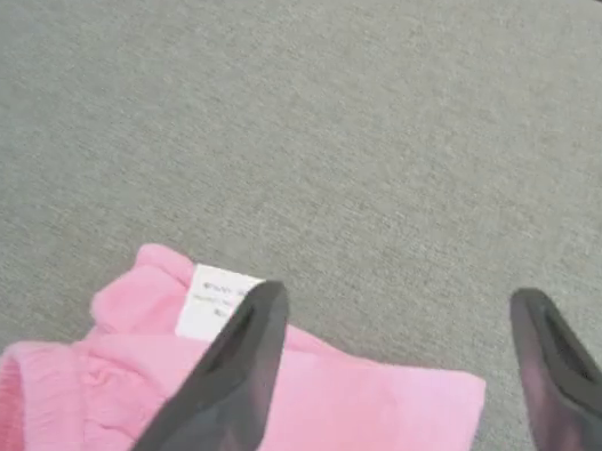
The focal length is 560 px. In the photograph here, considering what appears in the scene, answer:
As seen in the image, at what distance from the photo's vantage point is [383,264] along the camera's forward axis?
0.774 ft

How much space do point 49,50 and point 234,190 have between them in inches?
5.30

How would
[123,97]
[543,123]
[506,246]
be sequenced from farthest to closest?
1. [123,97]
2. [543,123]
3. [506,246]

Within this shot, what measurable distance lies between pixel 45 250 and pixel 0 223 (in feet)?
0.09

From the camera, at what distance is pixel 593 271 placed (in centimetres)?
22.5

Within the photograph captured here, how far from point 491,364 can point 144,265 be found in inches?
5.66

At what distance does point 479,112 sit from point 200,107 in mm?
135

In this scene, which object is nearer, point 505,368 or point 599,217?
point 505,368

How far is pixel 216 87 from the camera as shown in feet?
0.95

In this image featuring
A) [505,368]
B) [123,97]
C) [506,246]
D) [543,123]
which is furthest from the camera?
[123,97]

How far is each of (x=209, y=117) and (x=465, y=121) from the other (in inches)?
4.82

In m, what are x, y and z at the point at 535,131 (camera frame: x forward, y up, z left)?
(0.259, 0.045, -0.112)

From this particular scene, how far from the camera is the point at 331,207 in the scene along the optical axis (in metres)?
0.25

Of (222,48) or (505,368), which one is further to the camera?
(222,48)

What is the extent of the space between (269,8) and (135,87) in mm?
82

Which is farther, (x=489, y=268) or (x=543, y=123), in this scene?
(x=543, y=123)

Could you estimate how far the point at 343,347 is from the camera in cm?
22.1

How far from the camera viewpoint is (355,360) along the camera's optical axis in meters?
0.21

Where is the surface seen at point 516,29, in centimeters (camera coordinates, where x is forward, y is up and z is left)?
(29.1, 10.4, -11.5)

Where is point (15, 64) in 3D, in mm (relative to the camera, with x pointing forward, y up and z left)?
(310, 82, 144)

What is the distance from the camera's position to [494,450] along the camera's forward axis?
19.9 cm

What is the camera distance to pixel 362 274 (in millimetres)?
234

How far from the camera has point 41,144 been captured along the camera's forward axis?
0.931 feet
